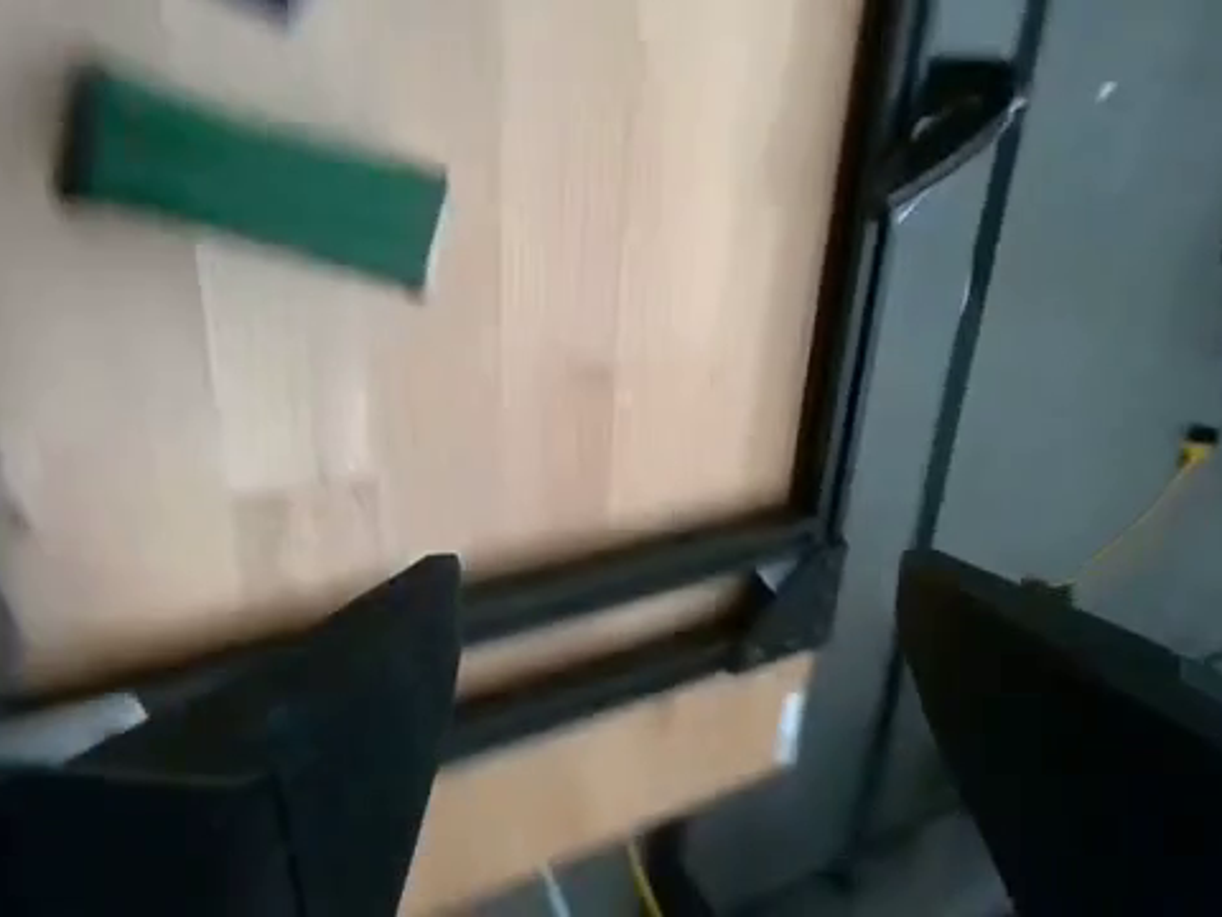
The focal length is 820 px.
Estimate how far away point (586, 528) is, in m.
0.339
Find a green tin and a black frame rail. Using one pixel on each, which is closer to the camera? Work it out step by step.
Green tin: pixel (250, 177), depth ≈ 18.0 cm
Black frame rail: pixel (619, 599), depth ≈ 34.3 cm
Compare the depths: 18.0 < 34.3
Closer to the camera: green tin
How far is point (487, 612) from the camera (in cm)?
31.3
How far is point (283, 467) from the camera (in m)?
0.268
